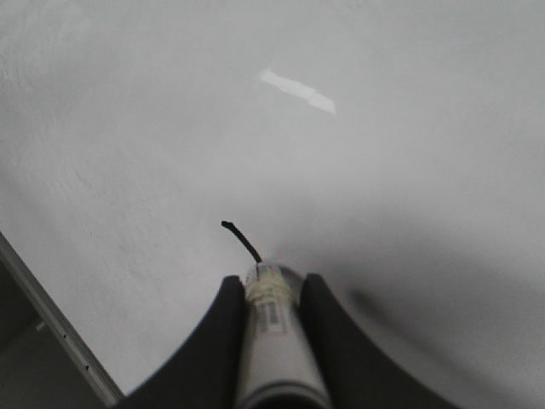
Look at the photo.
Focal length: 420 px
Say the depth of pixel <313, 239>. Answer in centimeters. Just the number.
17.1

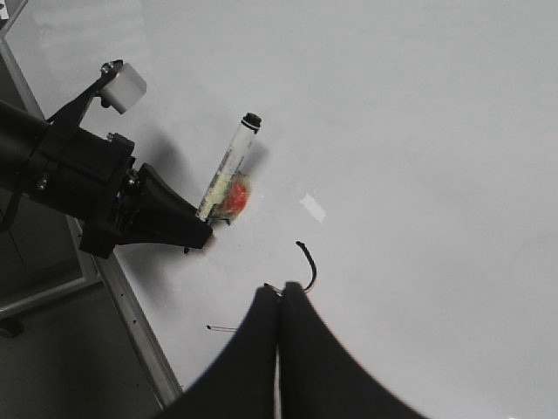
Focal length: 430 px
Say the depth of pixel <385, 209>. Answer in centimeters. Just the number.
30.2

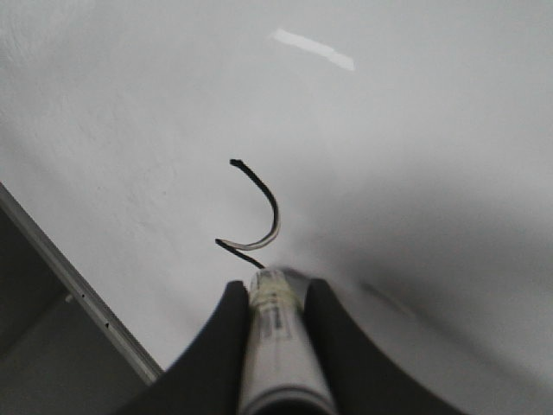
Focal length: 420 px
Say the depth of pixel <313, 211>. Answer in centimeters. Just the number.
17.5

